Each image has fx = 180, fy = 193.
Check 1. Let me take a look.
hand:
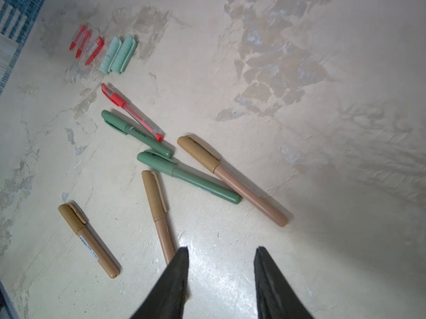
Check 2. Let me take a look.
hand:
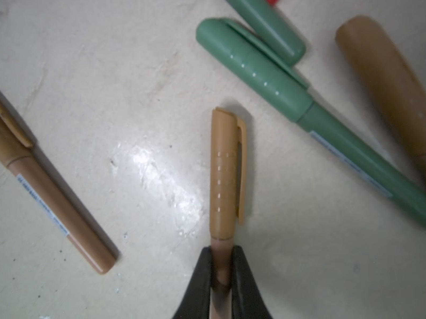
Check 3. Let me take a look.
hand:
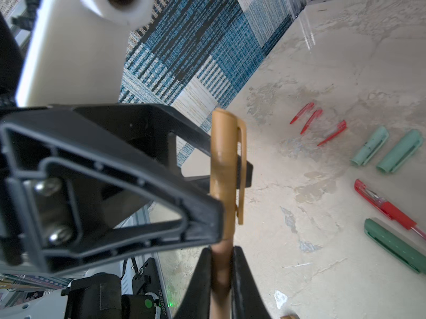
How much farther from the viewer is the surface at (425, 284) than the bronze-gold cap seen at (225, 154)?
~7.7cm.

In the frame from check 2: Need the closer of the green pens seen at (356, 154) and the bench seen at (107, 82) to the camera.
The green pens.

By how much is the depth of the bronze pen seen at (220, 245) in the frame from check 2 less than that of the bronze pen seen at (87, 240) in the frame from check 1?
15.6cm.

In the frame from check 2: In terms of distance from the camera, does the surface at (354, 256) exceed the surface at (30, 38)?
No.

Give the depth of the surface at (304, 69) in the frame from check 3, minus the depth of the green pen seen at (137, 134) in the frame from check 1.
14.4cm.

